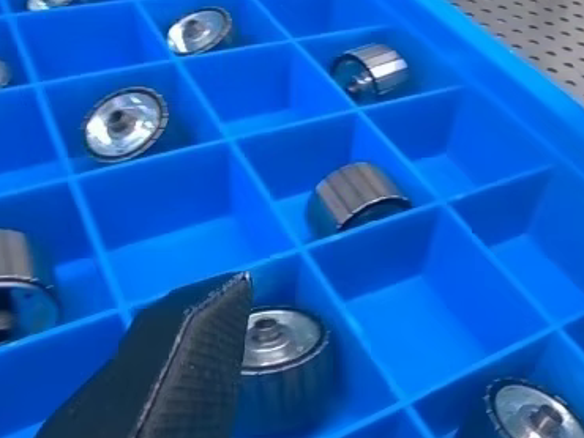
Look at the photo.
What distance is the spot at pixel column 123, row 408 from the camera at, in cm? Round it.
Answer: 7
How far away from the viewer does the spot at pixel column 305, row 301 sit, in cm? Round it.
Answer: 20
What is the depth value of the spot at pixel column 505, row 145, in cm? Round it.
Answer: 25
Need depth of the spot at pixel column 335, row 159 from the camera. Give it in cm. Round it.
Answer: 26
